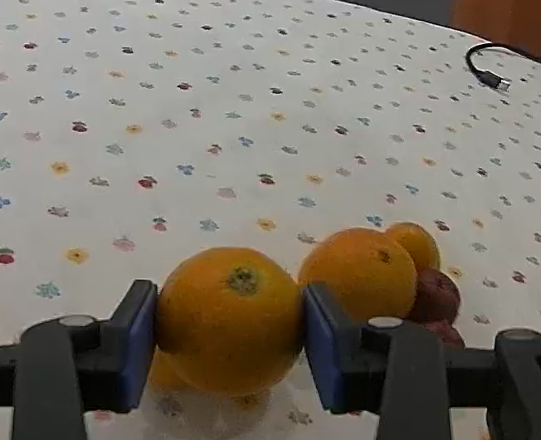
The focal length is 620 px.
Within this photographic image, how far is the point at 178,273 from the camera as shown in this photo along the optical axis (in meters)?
0.139

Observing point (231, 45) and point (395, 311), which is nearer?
point (395, 311)

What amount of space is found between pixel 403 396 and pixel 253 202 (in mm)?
188

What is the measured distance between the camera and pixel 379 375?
0.105 m

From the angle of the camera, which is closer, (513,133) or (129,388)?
(129,388)

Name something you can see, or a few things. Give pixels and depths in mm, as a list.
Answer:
- flowered tablecloth [73, 125]: 269 mm

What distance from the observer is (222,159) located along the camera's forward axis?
0.283 meters

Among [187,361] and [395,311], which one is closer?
[187,361]

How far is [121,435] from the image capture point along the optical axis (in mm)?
167

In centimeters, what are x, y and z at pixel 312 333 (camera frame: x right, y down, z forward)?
(0.9, 2.4, 13.0)

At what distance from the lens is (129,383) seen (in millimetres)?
102

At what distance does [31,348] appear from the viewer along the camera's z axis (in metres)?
0.091

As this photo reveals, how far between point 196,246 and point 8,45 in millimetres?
167

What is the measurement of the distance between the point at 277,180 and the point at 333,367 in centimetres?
18.0

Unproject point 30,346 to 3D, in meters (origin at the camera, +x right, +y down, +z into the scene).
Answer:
(-0.038, 0.021, 0.092)

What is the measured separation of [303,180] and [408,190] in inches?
2.26

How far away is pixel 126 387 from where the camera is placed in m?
0.101

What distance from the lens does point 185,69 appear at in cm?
33.7
